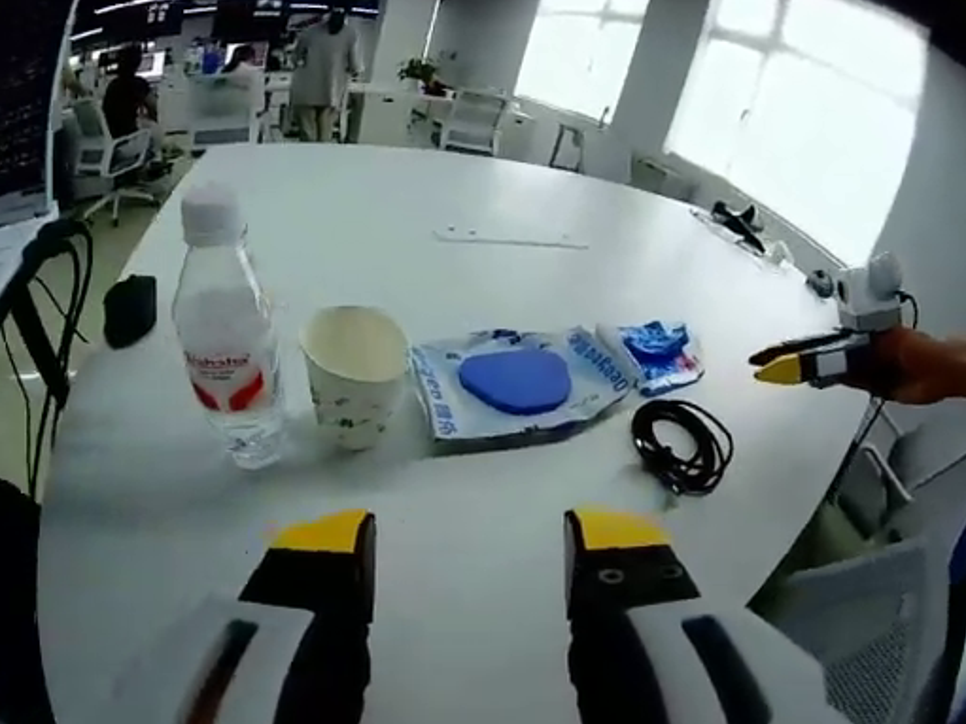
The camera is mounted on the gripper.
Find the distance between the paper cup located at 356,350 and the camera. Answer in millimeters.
262
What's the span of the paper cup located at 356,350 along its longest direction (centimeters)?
9.6
